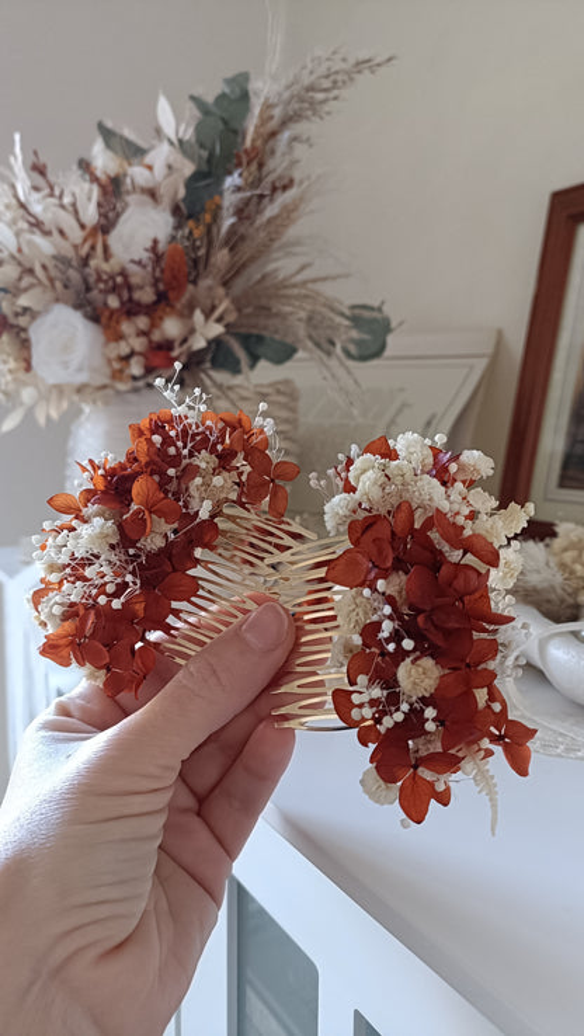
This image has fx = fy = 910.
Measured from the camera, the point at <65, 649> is three hundred forty-one millimetres away.
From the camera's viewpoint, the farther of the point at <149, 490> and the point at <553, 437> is the point at <553, 437>.
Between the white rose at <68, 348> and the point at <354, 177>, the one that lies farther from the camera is the point at <354, 177>.
